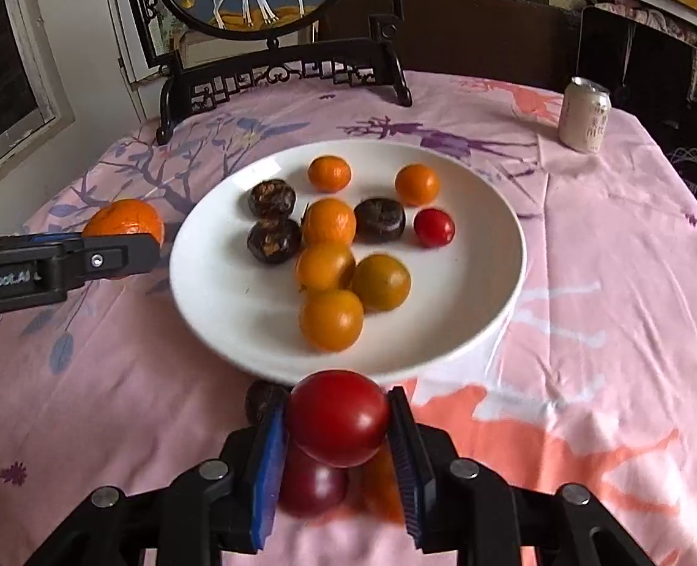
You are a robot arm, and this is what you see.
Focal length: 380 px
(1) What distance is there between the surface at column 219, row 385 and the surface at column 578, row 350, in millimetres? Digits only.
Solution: 232
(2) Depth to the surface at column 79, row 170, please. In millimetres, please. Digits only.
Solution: 1081
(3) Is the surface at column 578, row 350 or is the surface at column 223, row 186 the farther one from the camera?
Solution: surface at column 223, row 186
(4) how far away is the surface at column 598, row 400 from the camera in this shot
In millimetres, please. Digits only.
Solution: 187
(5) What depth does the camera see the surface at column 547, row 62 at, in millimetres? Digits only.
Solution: 880
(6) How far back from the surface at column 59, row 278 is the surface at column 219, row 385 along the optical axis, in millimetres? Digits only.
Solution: 123
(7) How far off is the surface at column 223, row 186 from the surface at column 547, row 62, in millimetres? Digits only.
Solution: 1086
